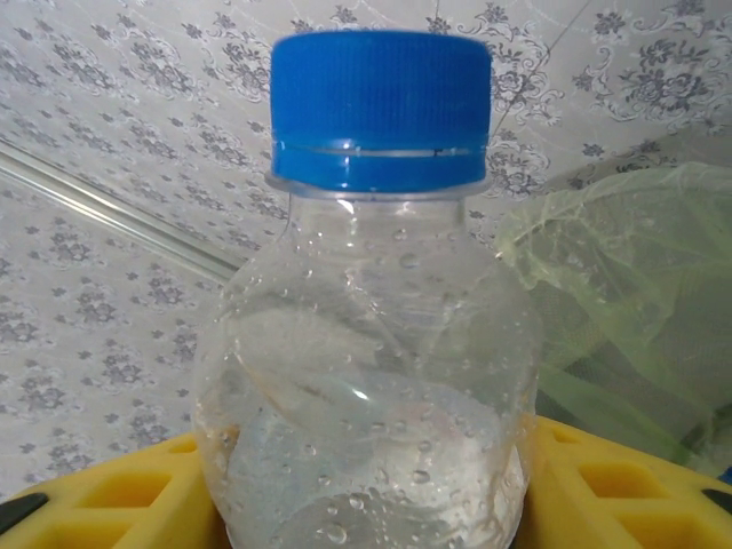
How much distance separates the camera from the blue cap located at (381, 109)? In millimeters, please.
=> 67 mm
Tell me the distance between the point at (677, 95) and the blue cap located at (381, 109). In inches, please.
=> 10.0 in
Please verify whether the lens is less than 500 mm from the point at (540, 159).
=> Yes
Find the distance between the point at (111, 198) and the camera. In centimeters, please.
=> 59.9 cm
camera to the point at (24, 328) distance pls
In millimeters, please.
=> 537 mm
